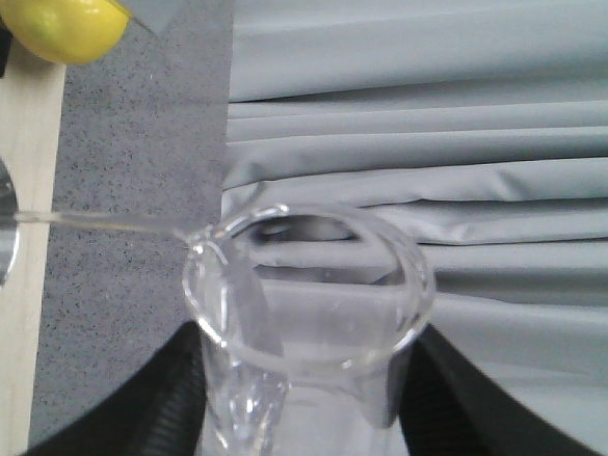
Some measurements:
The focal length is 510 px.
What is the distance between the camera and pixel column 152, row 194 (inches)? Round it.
19
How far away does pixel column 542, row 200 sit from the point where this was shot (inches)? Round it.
23
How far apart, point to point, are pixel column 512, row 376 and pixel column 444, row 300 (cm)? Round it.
13
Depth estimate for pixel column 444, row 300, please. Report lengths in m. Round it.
0.59
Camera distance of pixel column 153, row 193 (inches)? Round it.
19
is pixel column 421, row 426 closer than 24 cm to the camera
Yes
